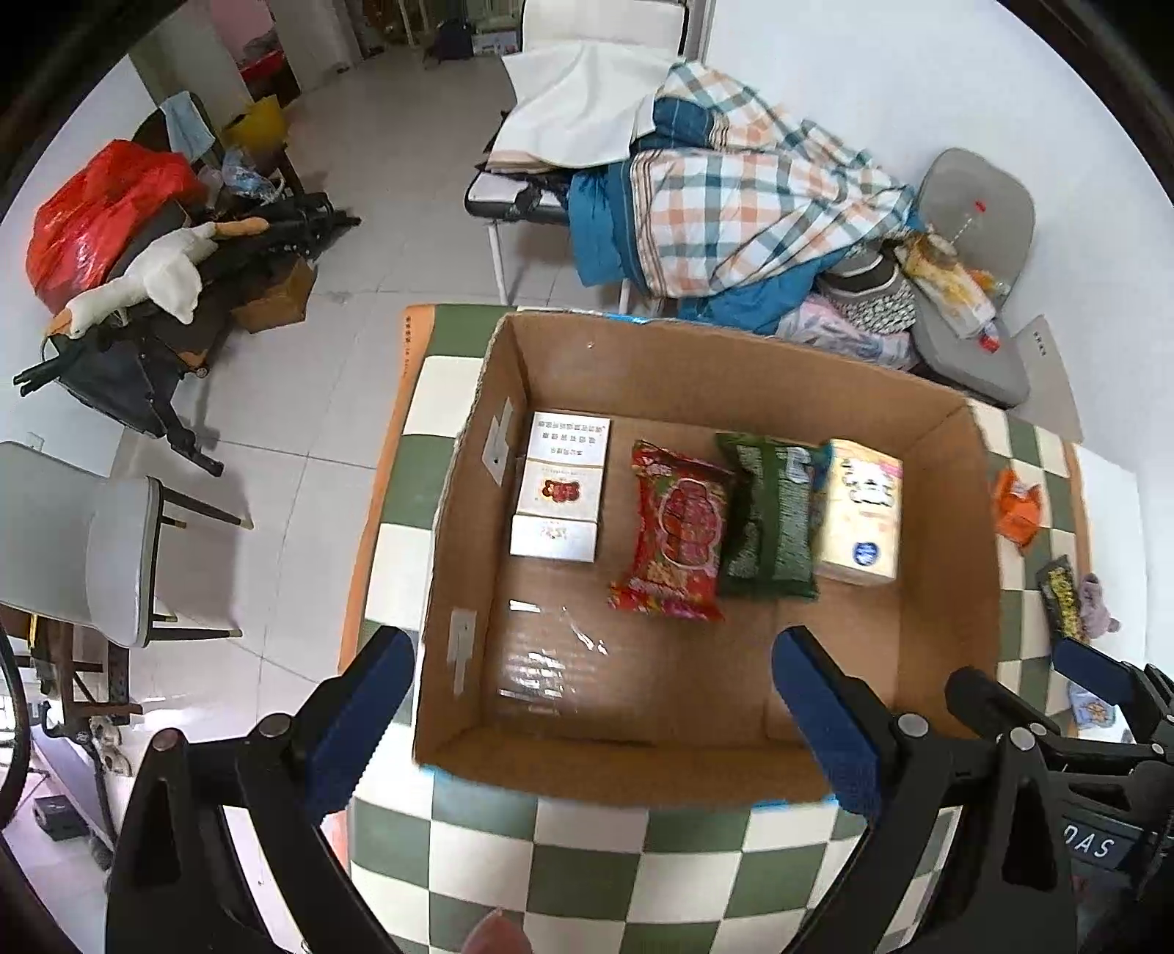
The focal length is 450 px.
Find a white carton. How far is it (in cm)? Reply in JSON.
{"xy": [562, 488], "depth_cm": 30.9}
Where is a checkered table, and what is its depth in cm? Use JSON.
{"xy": [588, 874], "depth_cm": 25.2}
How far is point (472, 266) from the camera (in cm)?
128.7
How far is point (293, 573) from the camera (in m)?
1.027
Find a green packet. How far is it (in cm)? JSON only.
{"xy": [770, 518], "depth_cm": 27.0}
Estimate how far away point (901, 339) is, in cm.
80.0
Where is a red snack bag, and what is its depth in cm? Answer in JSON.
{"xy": [678, 532], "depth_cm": 28.3}
